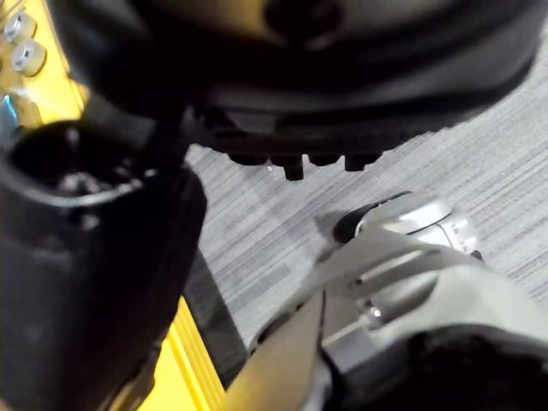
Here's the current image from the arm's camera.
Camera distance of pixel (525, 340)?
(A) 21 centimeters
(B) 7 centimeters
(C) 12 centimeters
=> B
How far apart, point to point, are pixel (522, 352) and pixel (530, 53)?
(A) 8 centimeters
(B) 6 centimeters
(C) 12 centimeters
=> A
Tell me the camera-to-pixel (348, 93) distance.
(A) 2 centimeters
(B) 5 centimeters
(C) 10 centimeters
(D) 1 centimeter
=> B
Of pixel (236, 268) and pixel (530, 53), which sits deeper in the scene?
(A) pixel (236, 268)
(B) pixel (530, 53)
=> A
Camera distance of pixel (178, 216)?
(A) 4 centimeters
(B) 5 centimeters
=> B
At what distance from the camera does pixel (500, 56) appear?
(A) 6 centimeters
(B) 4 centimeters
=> A
